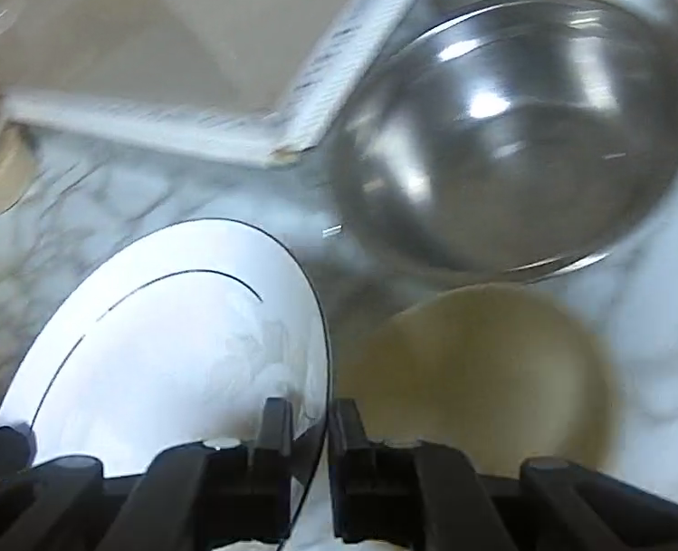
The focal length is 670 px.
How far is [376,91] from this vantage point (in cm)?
37.9

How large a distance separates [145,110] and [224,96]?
0.114 meters

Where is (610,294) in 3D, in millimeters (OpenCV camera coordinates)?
(131, 10, 307)

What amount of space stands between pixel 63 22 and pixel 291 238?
0.207 meters

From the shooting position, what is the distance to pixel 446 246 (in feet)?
1.196

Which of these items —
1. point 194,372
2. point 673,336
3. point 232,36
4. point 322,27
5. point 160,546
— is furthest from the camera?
point 322,27

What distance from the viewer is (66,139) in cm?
62.7

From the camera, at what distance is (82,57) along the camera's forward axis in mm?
429

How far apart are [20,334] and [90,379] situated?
34.6 cm

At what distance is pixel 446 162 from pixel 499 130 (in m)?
0.038

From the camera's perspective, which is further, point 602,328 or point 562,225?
point 562,225

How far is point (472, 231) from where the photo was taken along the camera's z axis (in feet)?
1.193

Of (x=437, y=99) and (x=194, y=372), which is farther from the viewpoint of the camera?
(x=437, y=99)

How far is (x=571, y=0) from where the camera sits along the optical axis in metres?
0.340

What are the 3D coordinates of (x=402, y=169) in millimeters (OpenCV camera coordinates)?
(37, -61, 384)

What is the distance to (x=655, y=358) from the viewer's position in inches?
11.05

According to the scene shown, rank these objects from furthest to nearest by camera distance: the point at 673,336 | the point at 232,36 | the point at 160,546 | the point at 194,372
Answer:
the point at 232,36
the point at 673,336
the point at 194,372
the point at 160,546

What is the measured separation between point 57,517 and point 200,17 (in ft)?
0.967

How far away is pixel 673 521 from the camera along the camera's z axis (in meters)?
0.071

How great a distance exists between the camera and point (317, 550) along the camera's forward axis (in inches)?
12.10

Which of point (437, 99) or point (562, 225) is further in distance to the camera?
point (437, 99)

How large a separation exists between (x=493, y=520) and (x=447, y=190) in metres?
0.323

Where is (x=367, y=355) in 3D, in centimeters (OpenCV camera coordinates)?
(1.2, 3.3, 28.0)
